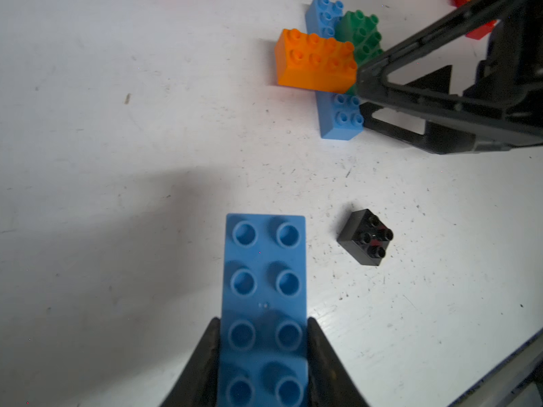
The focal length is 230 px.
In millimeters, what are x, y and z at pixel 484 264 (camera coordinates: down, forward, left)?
(62, 261, -232)

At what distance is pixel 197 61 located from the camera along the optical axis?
180 millimetres

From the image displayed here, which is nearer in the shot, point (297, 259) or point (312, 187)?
point (297, 259)

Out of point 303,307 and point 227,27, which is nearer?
point 303,307

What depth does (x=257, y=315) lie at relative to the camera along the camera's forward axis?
7.9 cm

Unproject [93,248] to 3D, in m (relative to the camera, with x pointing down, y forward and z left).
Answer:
(0.026, 0.136, 0.109)

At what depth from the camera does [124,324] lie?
0.442 feet

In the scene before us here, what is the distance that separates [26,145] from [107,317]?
0.11 metres

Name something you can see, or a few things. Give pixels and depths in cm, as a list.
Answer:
- blue brick (263, 264): 8.3 cm
- black square (366, 236): 18.5 cm

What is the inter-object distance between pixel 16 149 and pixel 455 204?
381mm

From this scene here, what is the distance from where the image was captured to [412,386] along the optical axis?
0.20m

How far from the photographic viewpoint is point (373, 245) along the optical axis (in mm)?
190

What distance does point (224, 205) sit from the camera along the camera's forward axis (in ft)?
0.55

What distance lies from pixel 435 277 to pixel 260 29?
0.914 feet

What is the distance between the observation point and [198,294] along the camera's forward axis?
0.500ft

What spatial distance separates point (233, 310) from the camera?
0.08 m

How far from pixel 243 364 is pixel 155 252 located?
0.328ft

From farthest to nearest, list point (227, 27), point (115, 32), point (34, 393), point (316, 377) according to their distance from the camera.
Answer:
point (227, 27) → point (115, 32) → point (34, 393) → point (316, 377)
